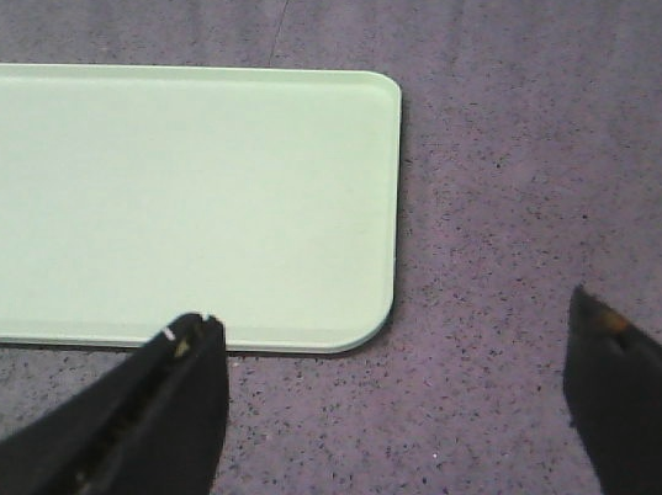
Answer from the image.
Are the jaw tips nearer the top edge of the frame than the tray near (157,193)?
no

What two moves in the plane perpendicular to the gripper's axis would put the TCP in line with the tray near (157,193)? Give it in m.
0.153 m to the left, 0.077 m down

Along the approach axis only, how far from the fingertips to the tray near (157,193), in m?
0.278 m

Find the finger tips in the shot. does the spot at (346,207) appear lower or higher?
higher

